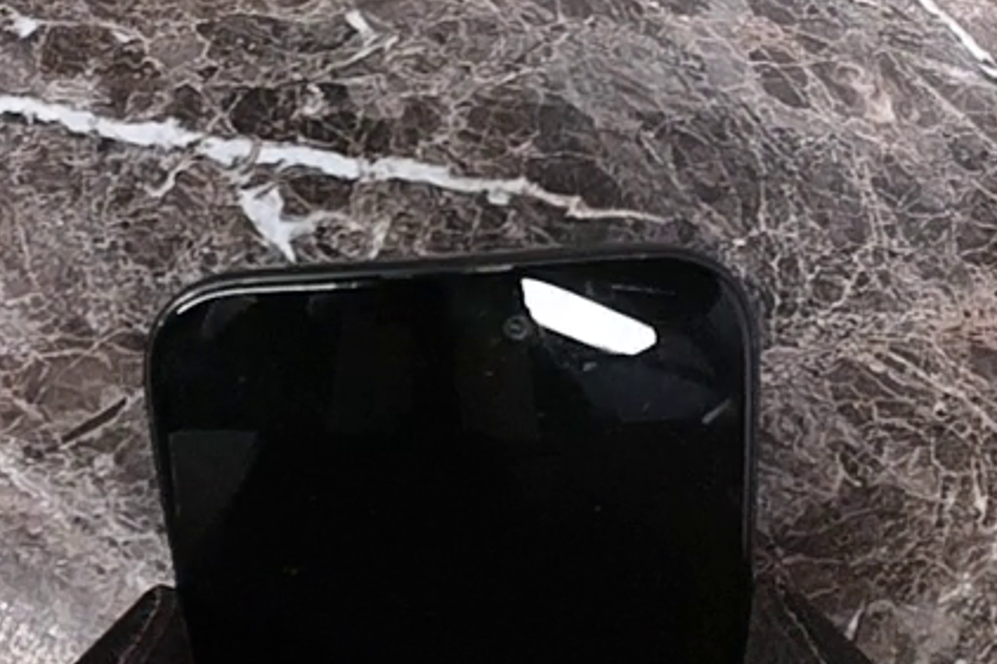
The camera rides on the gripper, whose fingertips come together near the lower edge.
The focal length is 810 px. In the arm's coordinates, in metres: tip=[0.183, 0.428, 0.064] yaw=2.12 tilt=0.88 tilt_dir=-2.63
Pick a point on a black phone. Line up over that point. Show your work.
Black phone: at (459, 485)
Where the gripper would land: (470, 638)
Offset right in the picture ≈ -0.002 m
Offset up in the picture ≈ 0.019 m
Picture right, in the arm's axes = (cos(yaw), sin(yaw)) = (cos(2.12), sin(2.12)) = (-0.522, 0.853)
Picture up, in the arm's axes = (-sin(yaw), cos(yaw)) = (-0.853, -0.522)
Move = offset right * picture right + offset up * picture up = -0.002 * (-0.522, 0.853) + 0.019 * (-0.853, -0.522) = (-0.015, -0.012) m
Goal = tip + move = (0.183, 0.428) + (-0.015, -0.012) = (0.168, 0.416) m
Length of the move = sqrt((-0.015)^2 + (-0.012)^2) = 0.019 m
Lined up already (within 0.02 m)? 0.019 < 0.02, so yes
